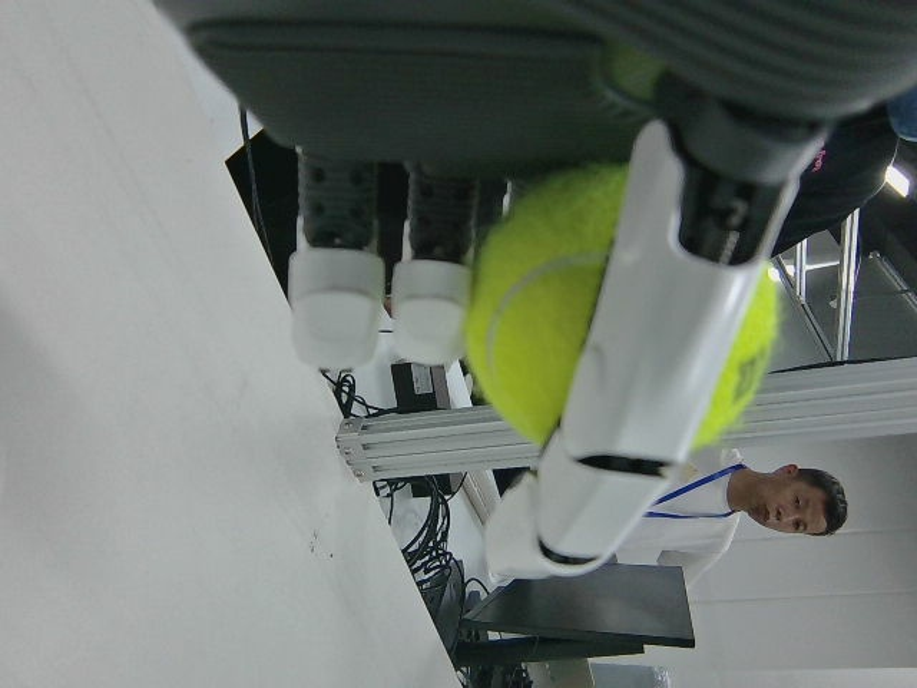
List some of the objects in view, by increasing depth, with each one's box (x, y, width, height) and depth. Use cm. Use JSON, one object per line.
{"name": "aluminum profile beam", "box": [337, 358, 580, 124], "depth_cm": 57.5}
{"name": "black computer monitor", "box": [456, 563, 239, 102], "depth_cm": 106.0}

